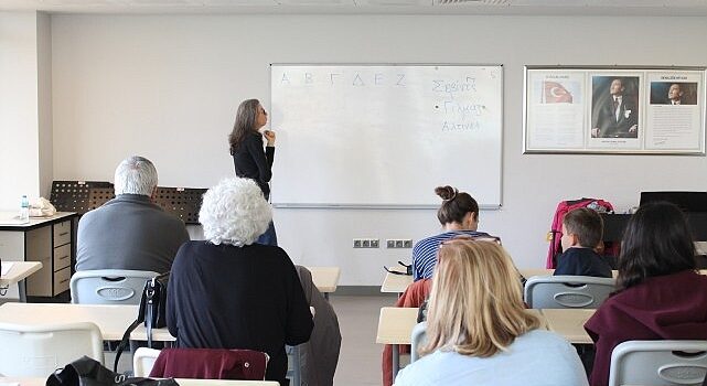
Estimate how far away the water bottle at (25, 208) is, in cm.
656.6
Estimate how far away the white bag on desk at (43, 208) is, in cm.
670.9
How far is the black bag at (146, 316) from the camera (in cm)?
304.9
